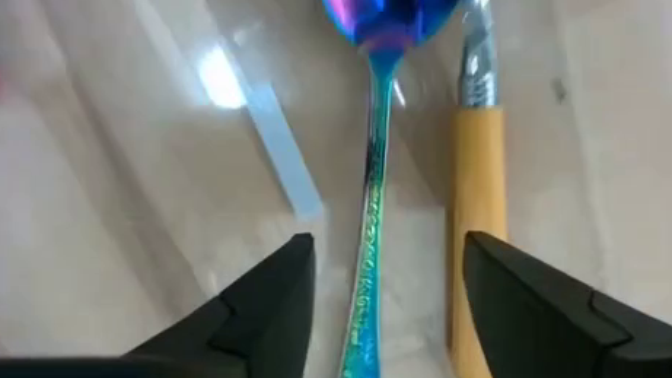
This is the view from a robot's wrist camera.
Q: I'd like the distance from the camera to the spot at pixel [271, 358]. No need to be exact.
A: The spot at pixel [271, 358] sits about 3 in away.
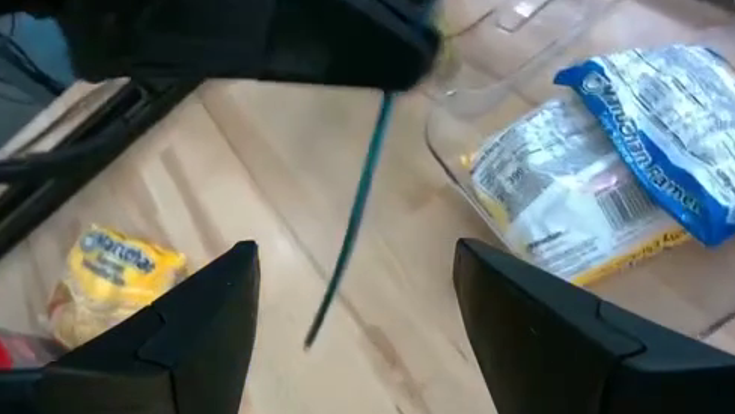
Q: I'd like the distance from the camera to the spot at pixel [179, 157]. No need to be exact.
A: The spot at pixel [179, 157] sits about 20 in away.
